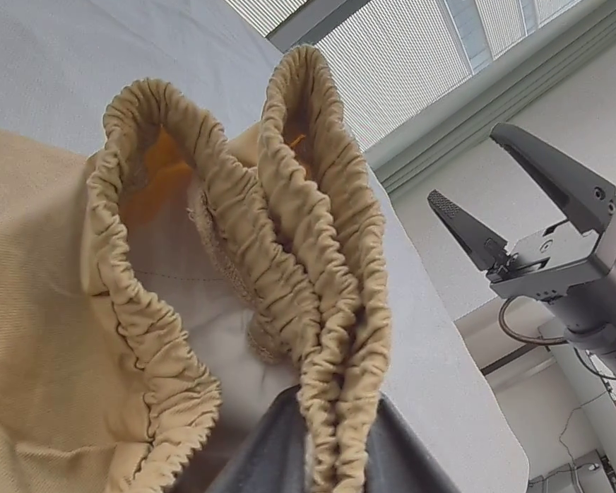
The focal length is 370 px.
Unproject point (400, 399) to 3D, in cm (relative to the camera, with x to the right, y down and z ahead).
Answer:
(10.8, 18.3, 41.6)

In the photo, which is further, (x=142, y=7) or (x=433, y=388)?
(x=433, y=388)

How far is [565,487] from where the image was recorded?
1543mm

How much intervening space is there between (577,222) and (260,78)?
716 mm

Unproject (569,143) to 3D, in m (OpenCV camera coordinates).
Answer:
(1.354, -0.502, 1.577)

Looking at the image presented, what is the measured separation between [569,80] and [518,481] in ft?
6.47

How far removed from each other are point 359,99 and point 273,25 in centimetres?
50.3

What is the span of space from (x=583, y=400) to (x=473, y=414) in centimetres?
191.4

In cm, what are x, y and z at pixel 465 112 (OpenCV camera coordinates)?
(76.2, -63.7, 160.2)

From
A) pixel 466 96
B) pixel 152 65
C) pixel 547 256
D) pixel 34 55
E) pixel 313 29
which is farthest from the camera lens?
pixel 466 96

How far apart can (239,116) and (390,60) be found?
44.46 inches

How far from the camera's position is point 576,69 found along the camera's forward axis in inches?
61.47

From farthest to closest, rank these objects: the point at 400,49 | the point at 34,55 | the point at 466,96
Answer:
the point at 466,96 > the point at 400,49 > the point at 34,55

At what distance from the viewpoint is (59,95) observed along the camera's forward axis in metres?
0.24

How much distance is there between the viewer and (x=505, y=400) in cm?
215.9

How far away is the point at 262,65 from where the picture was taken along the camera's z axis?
813mm

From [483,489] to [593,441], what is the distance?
7.223 ft

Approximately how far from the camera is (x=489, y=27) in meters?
1.36

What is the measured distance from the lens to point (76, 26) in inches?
11.48

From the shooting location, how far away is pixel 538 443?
2018 millimetres

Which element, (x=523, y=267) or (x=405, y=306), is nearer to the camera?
(x=523, y=267)

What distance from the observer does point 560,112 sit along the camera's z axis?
162.0cm

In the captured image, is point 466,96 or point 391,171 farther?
point 391,171
